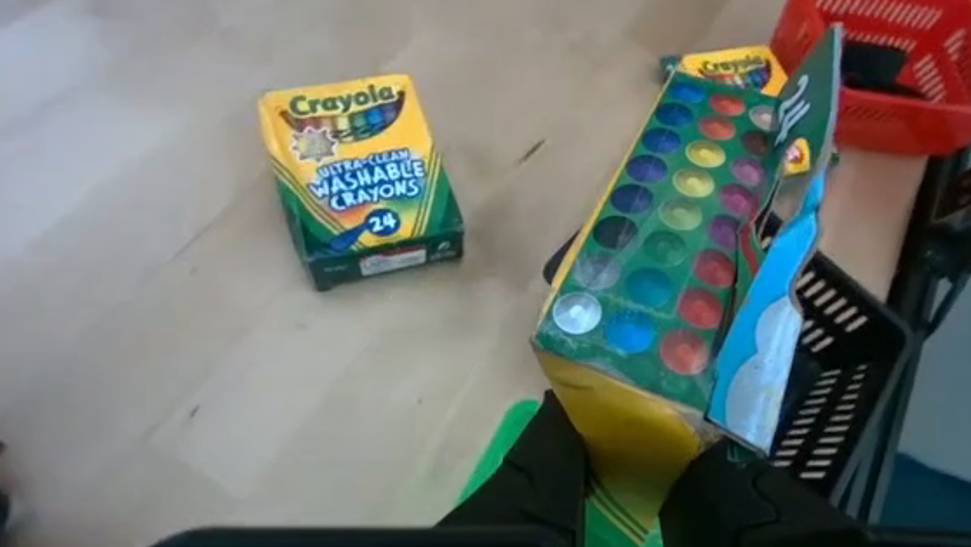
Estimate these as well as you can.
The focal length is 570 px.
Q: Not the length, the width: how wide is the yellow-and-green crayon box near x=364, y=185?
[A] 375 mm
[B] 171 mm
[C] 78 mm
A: [C]
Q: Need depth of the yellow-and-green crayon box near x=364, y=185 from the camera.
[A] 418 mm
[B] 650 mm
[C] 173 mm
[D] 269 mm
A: [D]
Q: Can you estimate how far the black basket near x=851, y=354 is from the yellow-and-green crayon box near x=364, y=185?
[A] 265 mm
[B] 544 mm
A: [A]
